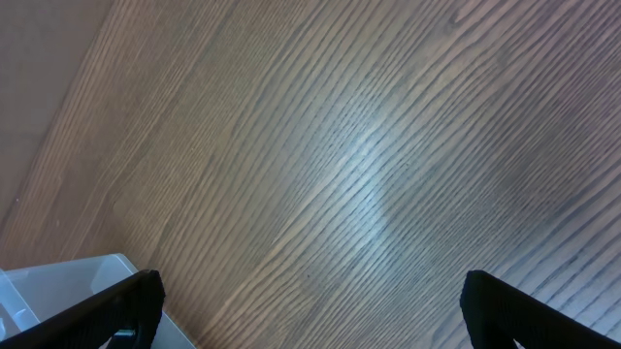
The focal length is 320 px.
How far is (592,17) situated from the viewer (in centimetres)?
23.4

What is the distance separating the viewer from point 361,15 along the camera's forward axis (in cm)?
29.5

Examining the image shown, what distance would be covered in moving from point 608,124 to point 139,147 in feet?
1.536

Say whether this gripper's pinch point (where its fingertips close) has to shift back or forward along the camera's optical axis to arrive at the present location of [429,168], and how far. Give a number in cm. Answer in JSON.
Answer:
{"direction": "forward", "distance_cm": 18.1}

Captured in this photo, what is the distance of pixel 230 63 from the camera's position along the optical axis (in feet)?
1.140

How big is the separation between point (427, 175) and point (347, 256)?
10.6cm

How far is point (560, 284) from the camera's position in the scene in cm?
24.3

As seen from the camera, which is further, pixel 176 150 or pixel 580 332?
pixel 176 150

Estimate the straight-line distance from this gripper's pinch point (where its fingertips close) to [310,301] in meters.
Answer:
0.243

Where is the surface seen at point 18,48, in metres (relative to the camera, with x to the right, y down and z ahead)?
(-0.353, -0.152, 0.382)

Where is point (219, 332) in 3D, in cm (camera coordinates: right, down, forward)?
(-10.1, 18.2, 35.8)

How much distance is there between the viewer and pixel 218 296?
0.358 metres

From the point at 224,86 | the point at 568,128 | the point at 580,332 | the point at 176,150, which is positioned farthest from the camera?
the point at 176,150

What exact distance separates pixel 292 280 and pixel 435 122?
0.207 metres

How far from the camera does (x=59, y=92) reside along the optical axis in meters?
0.443

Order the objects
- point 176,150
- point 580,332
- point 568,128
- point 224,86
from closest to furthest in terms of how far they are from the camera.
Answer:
1. point 580,332
2. point 568,128
3. point 224,86
4. point 176,150

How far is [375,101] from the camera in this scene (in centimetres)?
29.2

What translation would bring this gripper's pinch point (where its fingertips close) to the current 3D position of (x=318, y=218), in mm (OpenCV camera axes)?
(11, 10, 219)

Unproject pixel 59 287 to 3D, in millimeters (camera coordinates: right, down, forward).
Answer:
(-254, 117, 319)

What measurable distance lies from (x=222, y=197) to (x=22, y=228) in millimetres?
380

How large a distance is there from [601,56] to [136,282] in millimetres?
325

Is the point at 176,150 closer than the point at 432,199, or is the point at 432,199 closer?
the point at 432,199

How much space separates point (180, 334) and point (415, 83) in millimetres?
381

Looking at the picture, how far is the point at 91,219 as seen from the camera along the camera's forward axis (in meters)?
0.432

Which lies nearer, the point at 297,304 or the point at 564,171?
the point at 564,171

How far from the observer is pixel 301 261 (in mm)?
321

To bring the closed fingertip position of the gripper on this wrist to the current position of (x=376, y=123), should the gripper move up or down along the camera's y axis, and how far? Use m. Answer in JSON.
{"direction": "up", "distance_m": 0.081}
